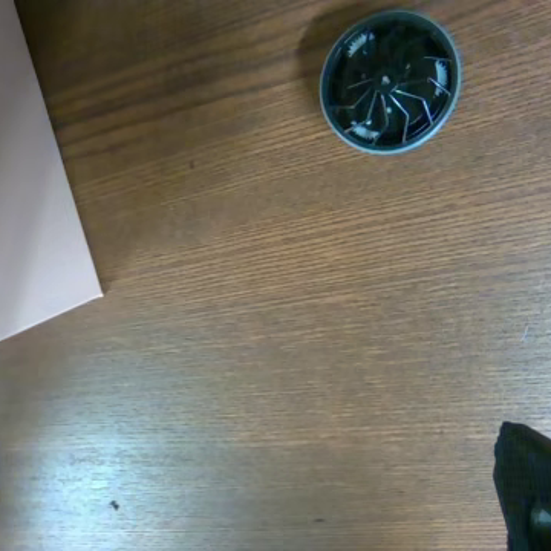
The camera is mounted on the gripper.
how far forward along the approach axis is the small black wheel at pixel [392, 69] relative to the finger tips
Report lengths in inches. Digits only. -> 5.1
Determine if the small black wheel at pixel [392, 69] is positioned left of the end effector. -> No.
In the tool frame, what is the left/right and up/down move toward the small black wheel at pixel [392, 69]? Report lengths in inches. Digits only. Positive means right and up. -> (2.4, 2.5)
